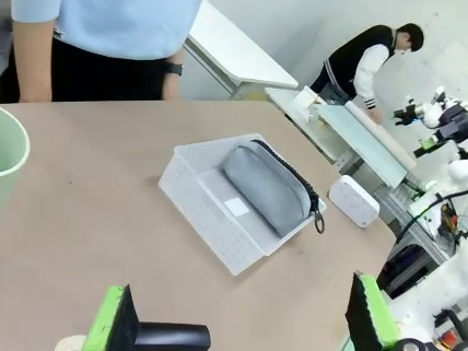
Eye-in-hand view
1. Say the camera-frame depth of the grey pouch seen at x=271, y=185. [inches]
approximately 28.4 inches
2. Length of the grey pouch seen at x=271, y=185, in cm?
approximately 18.7 centimetres
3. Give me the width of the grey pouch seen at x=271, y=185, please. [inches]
approximately 4.0 inches
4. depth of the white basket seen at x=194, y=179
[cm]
approximately 57.9 centimetres
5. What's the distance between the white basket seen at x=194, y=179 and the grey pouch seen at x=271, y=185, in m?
approximately 0.197 metres
